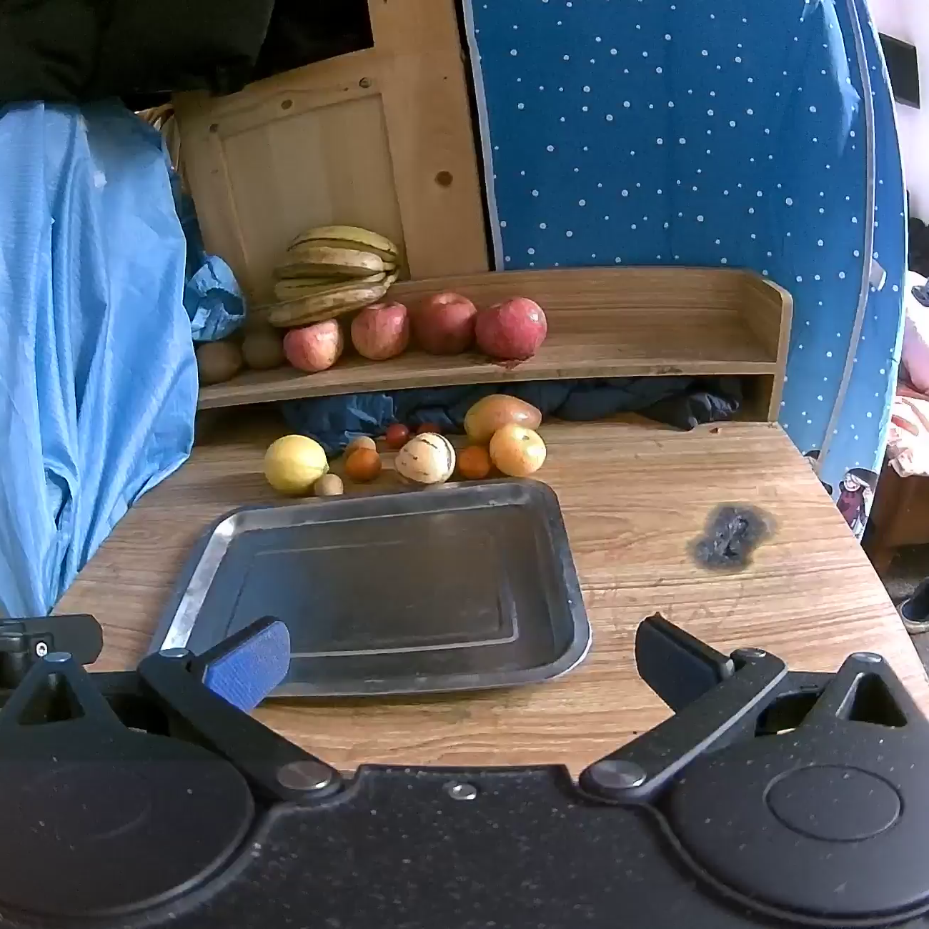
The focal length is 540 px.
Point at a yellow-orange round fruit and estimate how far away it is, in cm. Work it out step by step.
Position in the image: (517, 449)
Opposite edges: (489, 442), (545, 460)
Size in pixels = √((545 - 489)² + (460 - 442)²) = 59 px
Actual size ≈ 5.0 cm
Depth = focal length × actual size / size in pixels = 540 × 5.0 / 59 = 45.8 cm
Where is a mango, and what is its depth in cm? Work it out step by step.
Position in the image: (500, 414)
Opposite edges: (464, 426), (533, 406)
Size in pixels = √((533 - 464)² + (426 - 406)²) = 72 px
Actual size ≈ 6.8 cm
Depth = focal length × actual size / size in pixels = 540 × 6.8 / 72 = 51.0 cm
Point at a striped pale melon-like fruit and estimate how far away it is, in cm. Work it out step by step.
Position in the image: (426, 457)
Opposite edges: (394, 458), (455, 458)
Size in pixels = 455 - 394 = 61 px
Actual size ≈ 5.1 cm
Depth = focal length × actual size / size in pixels = 540 × 5.1 / 61 = 45.1 cm
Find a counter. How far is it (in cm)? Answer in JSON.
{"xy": [670, 500], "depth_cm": 41.8}
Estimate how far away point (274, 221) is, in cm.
54.7
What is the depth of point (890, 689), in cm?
6.4
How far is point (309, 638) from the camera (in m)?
0.35
